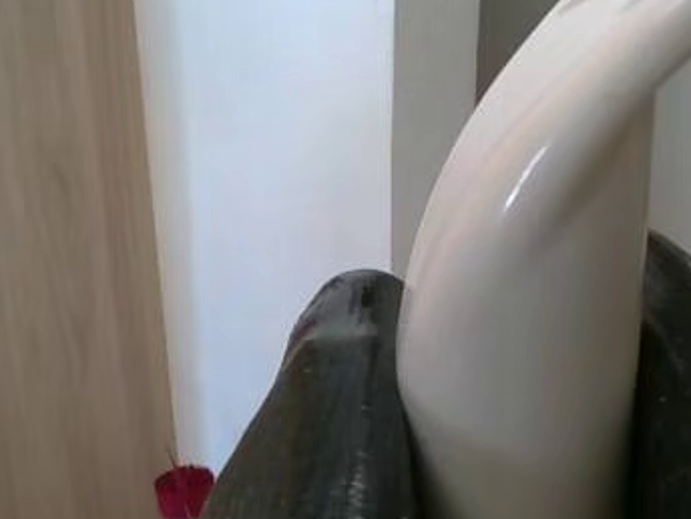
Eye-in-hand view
Judge whether pixel x=29, y=393 lies more than 0.4 meters away from the camera. Format: JSON -> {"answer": true}
Pick the nearer of pixel x=555, y=509 and pixel x=197, y=113. Format: JSON -> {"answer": "pixel x=555, y=509"}
How far into the scene is pixel x=69, y=119, counting from the camera (metres)? Format: JSON -> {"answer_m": 1.001}
